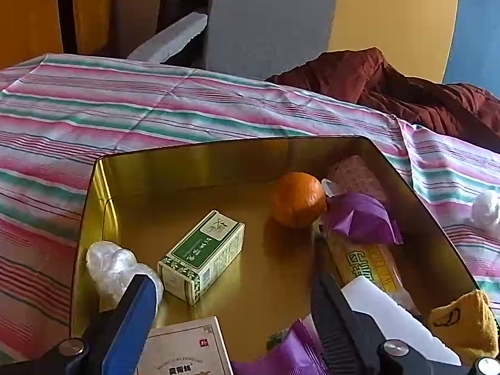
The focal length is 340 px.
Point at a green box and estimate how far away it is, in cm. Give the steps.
Pixel: (201, 255)
Edge pixels: (168, 293), (232, 218)
Apparent size = √((232 − 168)² + (293 − 218)²) = 99 px
Real size ≈ 7.6 cm
Distance = focal length × real size ÷ apparent size = 340 × 7.6 ÷ 99 = 26.1 cm
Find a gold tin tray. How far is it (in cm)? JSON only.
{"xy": [185, 170], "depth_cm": 32.3}
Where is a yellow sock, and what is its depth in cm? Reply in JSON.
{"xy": [466, 322], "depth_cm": 17.1}
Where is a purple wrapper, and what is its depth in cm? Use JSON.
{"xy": [358, 218], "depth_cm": 25.4}
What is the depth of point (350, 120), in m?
0.460
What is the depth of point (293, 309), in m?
0.244
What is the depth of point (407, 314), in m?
0.184
